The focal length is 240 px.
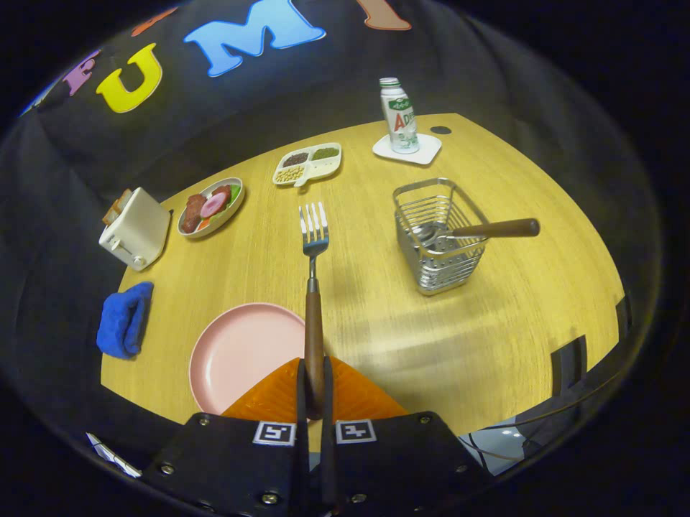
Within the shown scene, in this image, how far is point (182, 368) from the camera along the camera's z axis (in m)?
0.260

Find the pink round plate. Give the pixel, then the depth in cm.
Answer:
[238,355], 24.9 cm

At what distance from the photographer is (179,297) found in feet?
1.158

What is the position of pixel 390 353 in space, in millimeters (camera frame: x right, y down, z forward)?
(48, 108, 216)

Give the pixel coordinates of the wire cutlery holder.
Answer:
(440, 237)

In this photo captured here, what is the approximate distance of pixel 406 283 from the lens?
264 mm

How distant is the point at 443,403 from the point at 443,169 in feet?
1.321

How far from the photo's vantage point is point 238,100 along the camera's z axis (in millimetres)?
474

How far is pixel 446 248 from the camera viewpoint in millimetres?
257

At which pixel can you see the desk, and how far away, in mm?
(498, 345), 185 mm

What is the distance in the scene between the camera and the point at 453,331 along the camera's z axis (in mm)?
212

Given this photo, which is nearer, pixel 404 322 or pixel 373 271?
pixel 404 322

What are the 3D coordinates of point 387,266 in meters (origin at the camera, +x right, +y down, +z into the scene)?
(0.053, 0.010, 0.287)

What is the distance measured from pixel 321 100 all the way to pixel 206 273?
0.596 m

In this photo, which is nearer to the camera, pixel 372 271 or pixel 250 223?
pixel 372 271

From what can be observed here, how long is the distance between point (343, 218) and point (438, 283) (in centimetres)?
19.3

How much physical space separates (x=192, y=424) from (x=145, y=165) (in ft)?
3.173

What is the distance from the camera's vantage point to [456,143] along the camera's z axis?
0.417m

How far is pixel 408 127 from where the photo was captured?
0.360m

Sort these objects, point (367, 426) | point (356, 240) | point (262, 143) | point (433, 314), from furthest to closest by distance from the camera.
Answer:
point (262, 143) > point (356, 240) > point (433, 314) > point (367, 426)

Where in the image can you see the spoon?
(476,230)

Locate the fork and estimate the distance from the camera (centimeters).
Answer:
(314, 287), 17.4 centimeters
